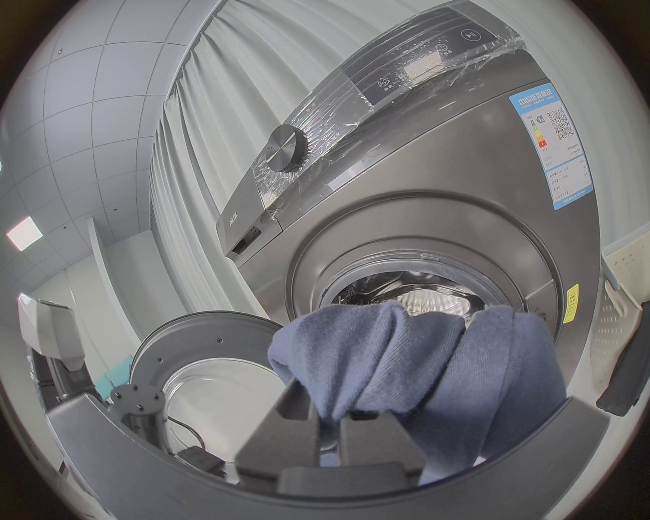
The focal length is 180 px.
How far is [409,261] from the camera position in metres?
0.19

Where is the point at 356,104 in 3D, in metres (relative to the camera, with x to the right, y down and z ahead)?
(0.031, -0.151, 0.135)

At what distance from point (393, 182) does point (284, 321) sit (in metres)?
0.34

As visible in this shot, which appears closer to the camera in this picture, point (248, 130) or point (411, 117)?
point (411, 117)

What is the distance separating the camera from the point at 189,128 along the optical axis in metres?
0.92

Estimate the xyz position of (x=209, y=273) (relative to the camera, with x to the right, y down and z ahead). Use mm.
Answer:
(-885, 106, 1197)

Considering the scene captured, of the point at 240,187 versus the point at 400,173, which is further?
the point at 240,187

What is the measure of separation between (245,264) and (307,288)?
0.521ft

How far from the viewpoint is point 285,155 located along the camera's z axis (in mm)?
184

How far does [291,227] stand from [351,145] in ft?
0.45

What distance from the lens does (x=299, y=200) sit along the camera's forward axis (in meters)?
0.22

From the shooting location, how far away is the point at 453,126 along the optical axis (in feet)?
0.35

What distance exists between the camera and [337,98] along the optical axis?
0.469 ft

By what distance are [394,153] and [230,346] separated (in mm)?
376

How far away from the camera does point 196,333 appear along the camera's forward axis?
255 mm

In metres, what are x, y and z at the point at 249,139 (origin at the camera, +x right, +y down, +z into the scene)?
(-0.382, -0.606, 0.736)

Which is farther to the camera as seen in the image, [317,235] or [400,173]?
[317,235]

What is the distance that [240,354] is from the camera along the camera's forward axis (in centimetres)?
28.1

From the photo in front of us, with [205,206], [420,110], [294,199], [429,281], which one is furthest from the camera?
[205,206]

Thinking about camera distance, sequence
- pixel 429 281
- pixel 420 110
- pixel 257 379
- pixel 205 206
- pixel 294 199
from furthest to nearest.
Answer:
pixel 205 206
pixel 429 281
pixel 257 379
pixel 294 199
pixel 420 110

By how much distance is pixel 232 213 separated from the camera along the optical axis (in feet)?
1.01

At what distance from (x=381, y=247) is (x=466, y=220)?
3.85 inches

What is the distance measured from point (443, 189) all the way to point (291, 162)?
6.42 inches
